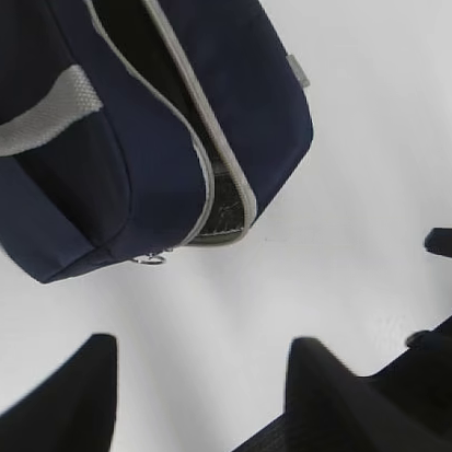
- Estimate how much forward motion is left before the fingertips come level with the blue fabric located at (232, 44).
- 20.9 cm
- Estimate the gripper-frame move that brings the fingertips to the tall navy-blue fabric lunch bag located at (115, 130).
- 3.9 cm left, 3.5 cm up, 13.4 cm forward
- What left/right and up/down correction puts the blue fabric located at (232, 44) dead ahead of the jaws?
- 1.5 cm right, 6.9 cm up
